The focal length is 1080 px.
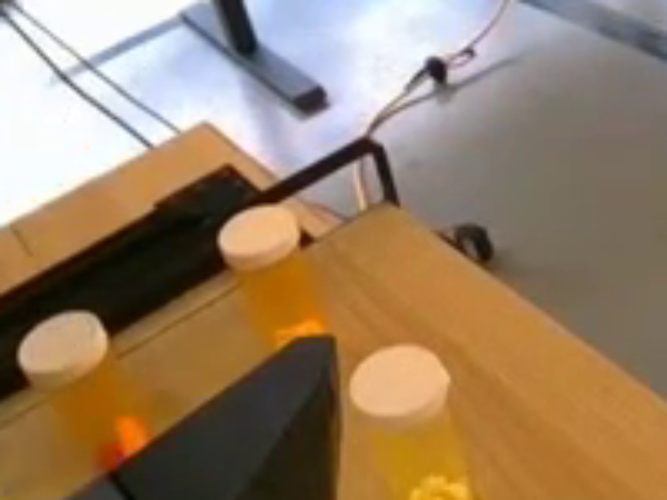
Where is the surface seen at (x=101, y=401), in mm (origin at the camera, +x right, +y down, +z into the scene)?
(-73, 48, 363)

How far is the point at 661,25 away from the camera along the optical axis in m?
2.44

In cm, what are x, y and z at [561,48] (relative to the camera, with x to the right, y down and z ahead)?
(54.0, -47.3, 246.9)

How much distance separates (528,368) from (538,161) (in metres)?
1.82

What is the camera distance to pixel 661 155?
81.18 inches

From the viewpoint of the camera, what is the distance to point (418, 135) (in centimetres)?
233.3

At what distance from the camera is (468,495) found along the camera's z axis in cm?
32.9

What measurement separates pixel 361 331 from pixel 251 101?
226.6 cm

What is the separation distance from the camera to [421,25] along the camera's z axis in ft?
8.93

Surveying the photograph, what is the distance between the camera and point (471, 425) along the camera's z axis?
0.36 meters

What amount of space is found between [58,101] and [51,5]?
0.68 metres

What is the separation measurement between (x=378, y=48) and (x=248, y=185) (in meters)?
2.00

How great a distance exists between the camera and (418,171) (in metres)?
2.23

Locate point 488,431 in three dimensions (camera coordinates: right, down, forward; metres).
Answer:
(0.052, 0.059, 0.355)

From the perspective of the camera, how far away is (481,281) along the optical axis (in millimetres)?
411

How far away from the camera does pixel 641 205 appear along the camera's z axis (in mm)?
1963
